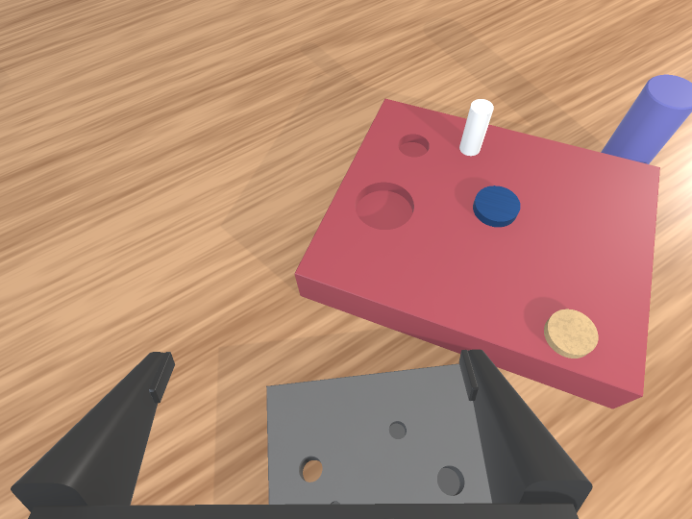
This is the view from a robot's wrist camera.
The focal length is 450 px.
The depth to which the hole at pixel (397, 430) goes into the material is 0.8 centimetres.
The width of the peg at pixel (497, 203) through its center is 2.9 centimetres.
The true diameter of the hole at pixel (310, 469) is 1.2 centimetres.
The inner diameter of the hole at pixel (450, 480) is 1.4 centimetres.
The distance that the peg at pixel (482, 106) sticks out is 3.8 centimetres.
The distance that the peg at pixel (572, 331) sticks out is 0.6 centimetres.
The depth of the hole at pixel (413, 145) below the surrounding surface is 0.8 centimetres.
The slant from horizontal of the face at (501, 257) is 0°.
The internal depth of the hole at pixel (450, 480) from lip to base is 1.3 centimetres.
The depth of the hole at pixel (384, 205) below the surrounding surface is 0.9 centimetres.
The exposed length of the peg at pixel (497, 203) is 0.7 centimetres.
